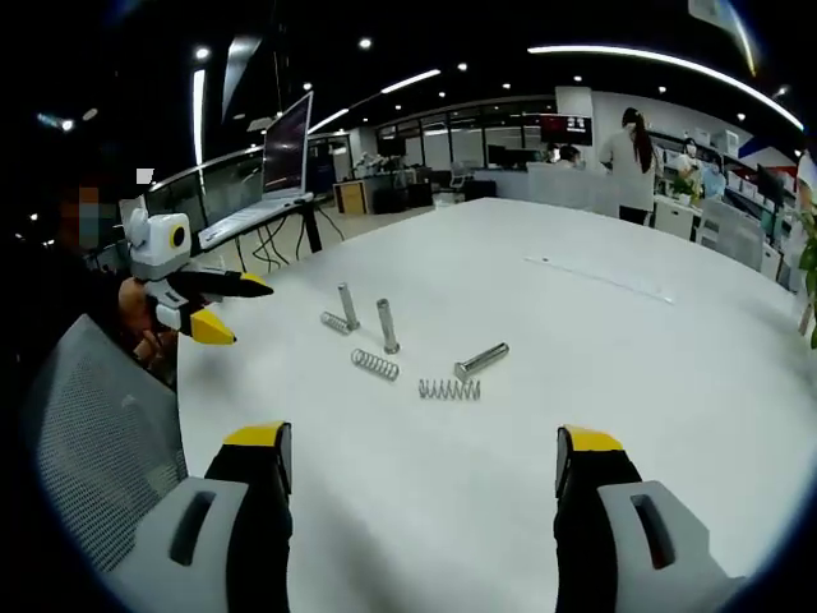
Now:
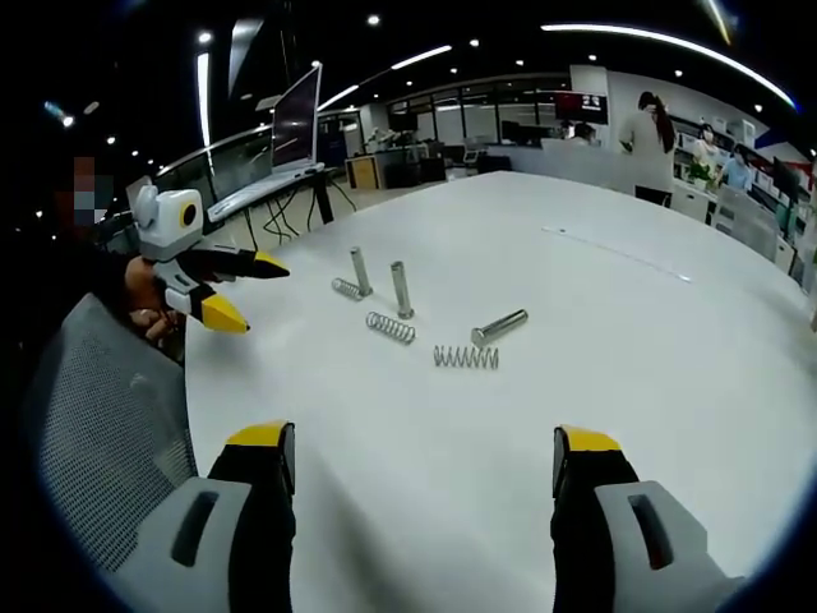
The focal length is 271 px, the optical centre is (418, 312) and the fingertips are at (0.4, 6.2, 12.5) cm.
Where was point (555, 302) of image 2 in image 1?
[537, 333]
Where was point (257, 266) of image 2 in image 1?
[243, 284]
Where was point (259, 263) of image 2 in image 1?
[246, 282]
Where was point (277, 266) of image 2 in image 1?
[263, 285]
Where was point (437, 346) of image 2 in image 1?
[421, 380]
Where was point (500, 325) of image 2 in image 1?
[482, 359]
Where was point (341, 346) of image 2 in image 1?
[329, 379]
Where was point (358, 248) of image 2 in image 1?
[345, 284]
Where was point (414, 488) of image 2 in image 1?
[403, 513]
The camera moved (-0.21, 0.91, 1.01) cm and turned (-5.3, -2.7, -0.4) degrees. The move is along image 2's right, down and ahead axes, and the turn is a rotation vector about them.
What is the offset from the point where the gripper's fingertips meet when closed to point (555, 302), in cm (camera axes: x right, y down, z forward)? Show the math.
In image 1: (537, 333)
Lens distortion: small
Without the rotation = (537, 333) rotated by (5.3, 2.7, 0.4) degrees = (552, 309)
Parallax in y = 309 - 302 = 7 px, too small to triangulate
Estimated depth ~ 26.0 cm
Right of the camera ~ 14.5 cm
Down from the camera ~ -1.1 cm
From the fingertips = (right, down, depth) - fingertips = (14.5, -1.1, 26.0) - (0.4, 6.2, 12.5) = (14.1, -7.3, 13.5) cm
Would the fingertips close on that exact spot? no
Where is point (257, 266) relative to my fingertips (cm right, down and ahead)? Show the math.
In image 1: (243, 284)
Lens distortion: too large to triangulate
Estimated depth ~ 26.2 cm
Right of the camera ~ -18.1 cm
Down from the camera ~ -5.2 cm
From the fingertips = (right, down, depth) - fingertips = (-18.1, -5.2, 26.2) - (0.4, 6.2, 12.5) = (-18.5, -11.4, 13.7) cm
Would the fingertips close on that exact spot? no
